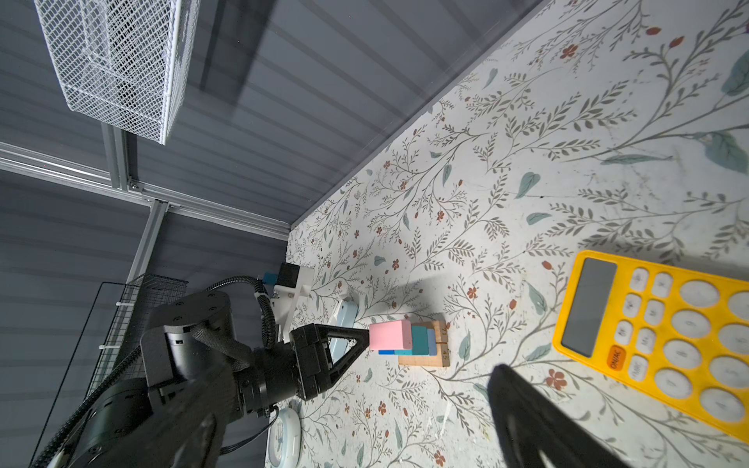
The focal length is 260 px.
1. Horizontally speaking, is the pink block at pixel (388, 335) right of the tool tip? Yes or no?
yes
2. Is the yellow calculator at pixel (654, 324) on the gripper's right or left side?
right
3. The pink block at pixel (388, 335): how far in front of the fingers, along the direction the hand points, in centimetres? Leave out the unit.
16.2
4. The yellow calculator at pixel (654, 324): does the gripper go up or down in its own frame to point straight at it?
down
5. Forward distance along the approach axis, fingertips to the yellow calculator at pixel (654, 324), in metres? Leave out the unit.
0.073
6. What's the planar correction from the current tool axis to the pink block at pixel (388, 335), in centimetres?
right: 3.5, down: 15.7
